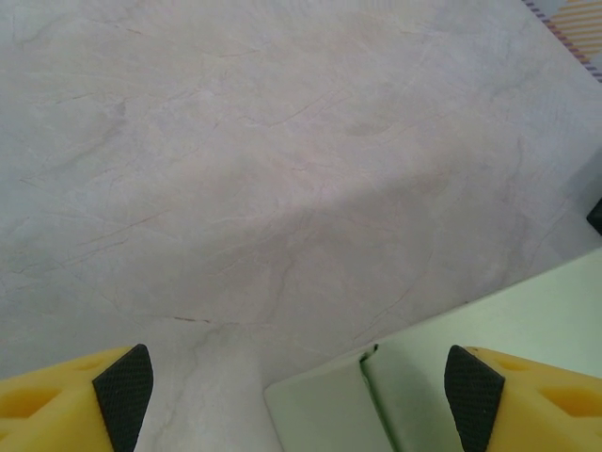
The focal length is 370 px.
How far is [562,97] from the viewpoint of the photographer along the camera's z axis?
1.403ft

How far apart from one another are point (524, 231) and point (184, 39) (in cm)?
30.5

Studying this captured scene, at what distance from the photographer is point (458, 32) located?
16.26 inches

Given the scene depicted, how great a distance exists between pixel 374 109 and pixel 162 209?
19.2cm

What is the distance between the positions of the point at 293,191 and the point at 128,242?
0.341 feet

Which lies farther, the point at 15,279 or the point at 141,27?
the point at 141,27

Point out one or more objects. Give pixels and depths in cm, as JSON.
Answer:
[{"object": "paper box", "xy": [414, 377], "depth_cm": 9.8}]

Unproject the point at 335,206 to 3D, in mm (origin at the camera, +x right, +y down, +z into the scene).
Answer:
(26, -14, 246)

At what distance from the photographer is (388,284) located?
0.763ft

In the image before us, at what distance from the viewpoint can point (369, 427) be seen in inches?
4.03

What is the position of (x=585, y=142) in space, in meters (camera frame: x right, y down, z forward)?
(0.316, -0.092, 0.398)

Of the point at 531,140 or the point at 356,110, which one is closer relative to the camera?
the point at 356,110

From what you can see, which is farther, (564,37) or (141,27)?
(564,37)

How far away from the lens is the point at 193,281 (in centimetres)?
19.4

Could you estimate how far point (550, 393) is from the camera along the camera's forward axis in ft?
0.23

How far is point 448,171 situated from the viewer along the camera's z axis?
0.30 m

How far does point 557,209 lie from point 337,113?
21.8cm

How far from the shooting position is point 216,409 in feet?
0.56
